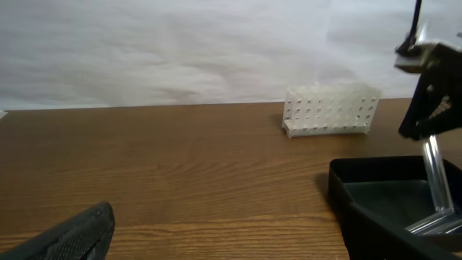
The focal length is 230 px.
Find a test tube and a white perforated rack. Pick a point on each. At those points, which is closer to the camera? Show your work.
Test tube: at (435, 173), depth ≈ 26.9 cm
White perforated rack: at (331, 110), depth ≈ 46.5 cm
Comparison: 26.9 < 46.5
Closer: test tube
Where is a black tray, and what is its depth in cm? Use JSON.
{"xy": [375, 198], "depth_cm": 33.3}
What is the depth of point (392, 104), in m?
0.634
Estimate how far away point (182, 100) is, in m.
0.633
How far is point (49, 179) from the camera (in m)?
0.373
